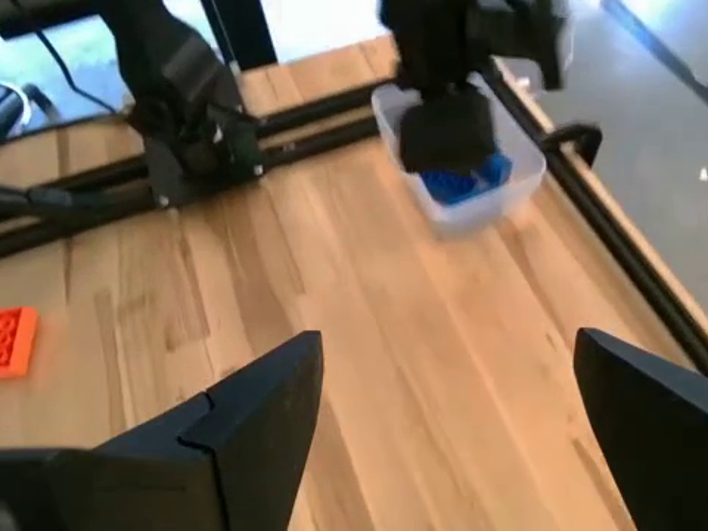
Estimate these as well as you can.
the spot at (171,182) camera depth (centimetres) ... 56.4
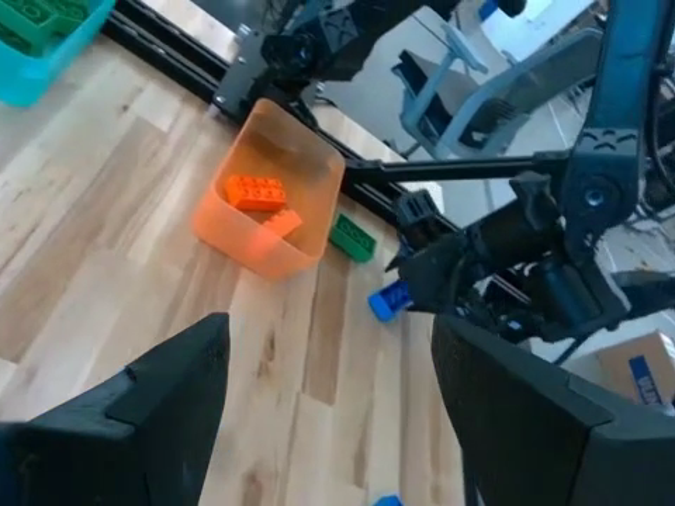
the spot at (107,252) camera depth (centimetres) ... 37.4
